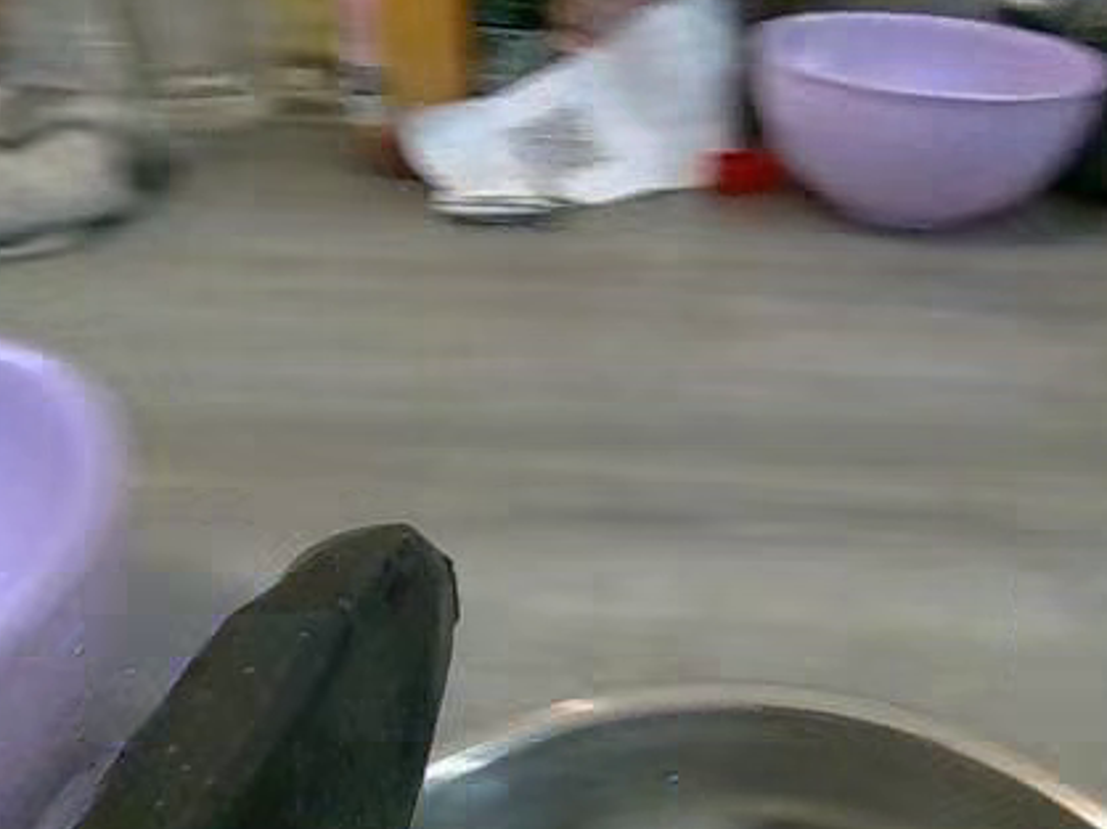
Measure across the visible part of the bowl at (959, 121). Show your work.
True size ≈ 12.6 cm
Edge pixels: (764, 121), (1095, 121)
Size in the image = 1095 - 764 = 331 px
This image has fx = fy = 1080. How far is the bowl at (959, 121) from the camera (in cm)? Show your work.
Depth = focal length · true size / size in the image = 1080 · 12.6 / 331 = 41.1 cm
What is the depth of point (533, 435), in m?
0.30
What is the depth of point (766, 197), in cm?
45.9
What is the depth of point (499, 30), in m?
0.47
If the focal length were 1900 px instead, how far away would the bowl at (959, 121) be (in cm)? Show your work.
Depth = focal length · true size / size in the image = 1900 · 12.6 / 331 = 72.3 cm
